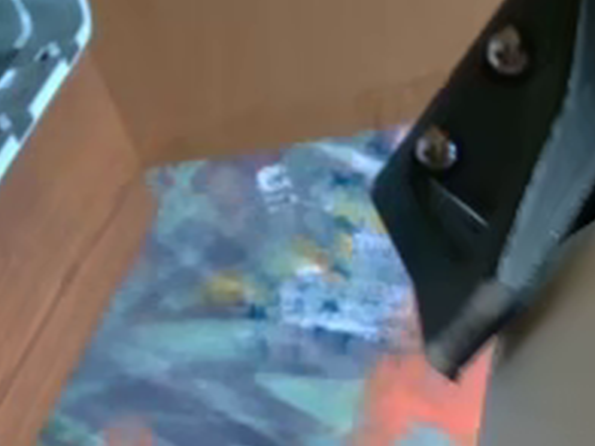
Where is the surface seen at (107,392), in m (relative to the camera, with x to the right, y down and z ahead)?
(-0.205, 0.190, 1.117)

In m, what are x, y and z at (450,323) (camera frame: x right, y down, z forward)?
(0.019, 0.012, 0.120)

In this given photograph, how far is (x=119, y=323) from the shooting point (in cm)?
106.5

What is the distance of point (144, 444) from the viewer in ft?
3.746

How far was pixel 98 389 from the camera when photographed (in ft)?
3.663

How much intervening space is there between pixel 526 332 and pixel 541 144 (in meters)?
0.025

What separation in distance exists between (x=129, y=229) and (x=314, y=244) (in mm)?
173

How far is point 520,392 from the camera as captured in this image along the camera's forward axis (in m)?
0.103

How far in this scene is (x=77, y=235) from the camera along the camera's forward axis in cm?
82.9

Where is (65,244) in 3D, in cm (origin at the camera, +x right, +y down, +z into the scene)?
(-17.6, 2.0, 80.7)

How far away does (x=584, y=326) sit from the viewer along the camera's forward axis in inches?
4.03

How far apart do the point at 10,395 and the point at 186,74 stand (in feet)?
1.109

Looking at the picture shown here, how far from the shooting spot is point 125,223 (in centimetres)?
90.9

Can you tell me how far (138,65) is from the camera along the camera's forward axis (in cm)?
91.1

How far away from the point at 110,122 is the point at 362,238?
24.8 cm

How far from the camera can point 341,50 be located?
2.831 ft
